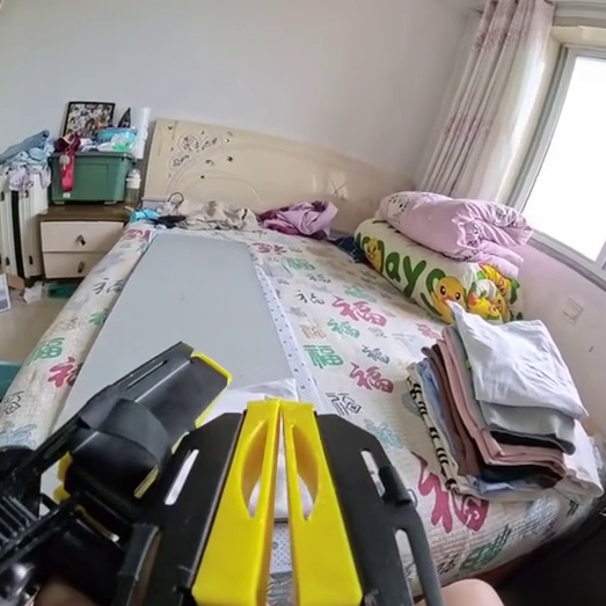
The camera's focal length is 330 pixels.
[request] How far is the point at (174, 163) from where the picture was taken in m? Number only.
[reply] 2.25
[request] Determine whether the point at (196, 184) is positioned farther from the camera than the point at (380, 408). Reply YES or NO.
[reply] YES
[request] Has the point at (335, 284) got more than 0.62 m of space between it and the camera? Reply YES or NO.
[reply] YES
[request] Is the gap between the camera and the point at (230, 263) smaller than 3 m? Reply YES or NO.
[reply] YES
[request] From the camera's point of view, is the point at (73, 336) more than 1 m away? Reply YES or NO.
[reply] NO
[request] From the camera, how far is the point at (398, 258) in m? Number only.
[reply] 1.78
